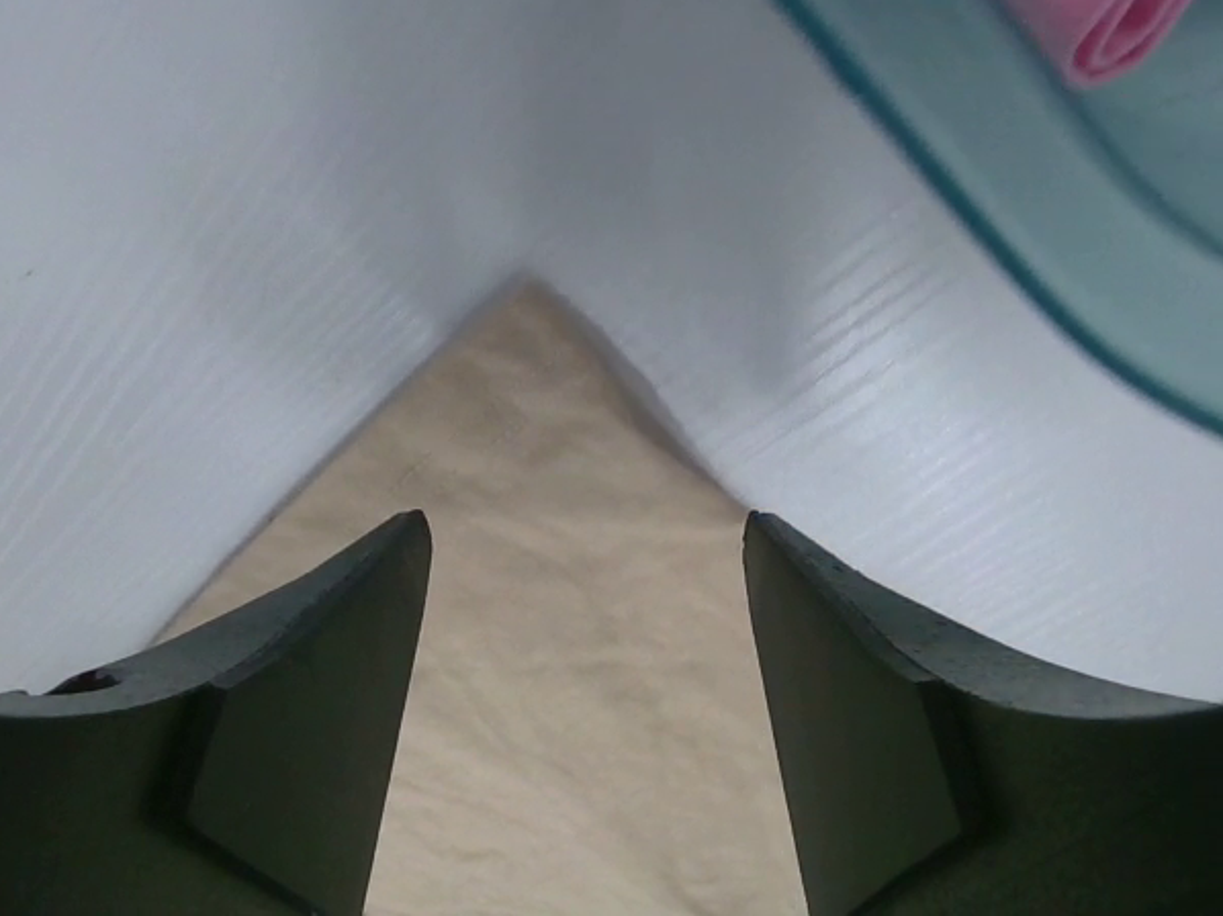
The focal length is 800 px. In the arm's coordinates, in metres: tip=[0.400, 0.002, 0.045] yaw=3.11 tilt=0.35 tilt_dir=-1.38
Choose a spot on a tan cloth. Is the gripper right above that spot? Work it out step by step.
Tan cloth: at (590, 771)
Going straight down, the gripper lands at: (585, 433)
Gap right in the picture ≈ 0.003 m
Gap up in the picture ≈ -0.118 m
Picture right, in the arm's axes = (cos(yaw), sin(yaw)) = (cos(3.11), sin(3.11)) = (-1.000, 0.032)
Picture up, in the arm's axes = (-sin(yaw), cos(yaw)) = (-0.032, -1.000)
Move = gap right · picture right + gap up · picture up = 0.003 · (-1.000, 0.032) + (-0.118) · (-0.032, -1.000) = (0.001, 0.118) m
Goal = tip + move = (0.400, 0.002) + (0.001, 0.118) = (0.401, 0.120) m
Length of the move = √(0.001² + 0.118²) = 0.118 m
Lined up (within 0.02 m)? 0.118 ≥ 0.02, so no
